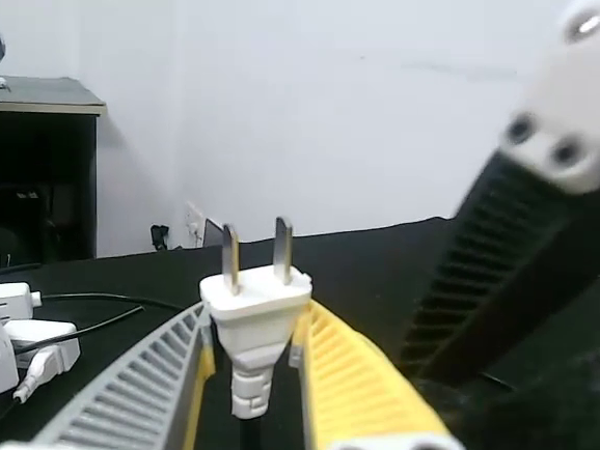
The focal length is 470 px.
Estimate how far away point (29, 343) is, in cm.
28.8
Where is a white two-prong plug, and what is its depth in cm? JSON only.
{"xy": [249, 294], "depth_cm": 11.5}
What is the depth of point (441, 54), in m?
0.653
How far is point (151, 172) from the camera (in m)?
1.583
